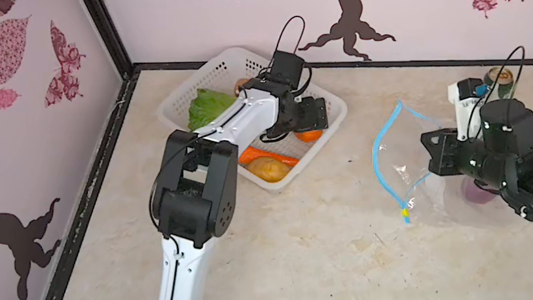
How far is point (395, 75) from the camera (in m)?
1.218
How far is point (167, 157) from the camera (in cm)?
61.5
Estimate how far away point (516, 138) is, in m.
0.585
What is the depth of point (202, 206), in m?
0.609
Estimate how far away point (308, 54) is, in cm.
126.0
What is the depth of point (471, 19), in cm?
118.8
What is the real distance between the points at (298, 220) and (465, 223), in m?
0.338
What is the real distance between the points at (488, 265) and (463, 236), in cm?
7.0
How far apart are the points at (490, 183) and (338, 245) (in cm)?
38.6
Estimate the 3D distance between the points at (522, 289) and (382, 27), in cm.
67.5
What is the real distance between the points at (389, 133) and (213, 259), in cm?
42.3
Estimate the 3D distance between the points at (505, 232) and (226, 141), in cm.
61.1
